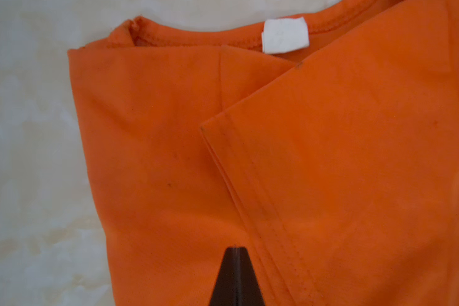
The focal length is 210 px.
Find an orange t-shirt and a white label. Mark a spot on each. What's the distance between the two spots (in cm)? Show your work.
Orange t-shirt: at (348, 156), depth ~ 12.8 cm
White label: at (286, 37), depth ~ 12.4 cm
Offset in the image plane ~ 7.7 cm
Depth offset = 12.8 - 12.4 = 0.4 cm
Straight-line distance = sqrt(offset in the image plane**2 + depth offset**2) = sqrt(7.7**2 + 0.4**2) = 7.7 cm
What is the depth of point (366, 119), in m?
0.127
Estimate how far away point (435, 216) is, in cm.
13.0
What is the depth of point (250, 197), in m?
0.122
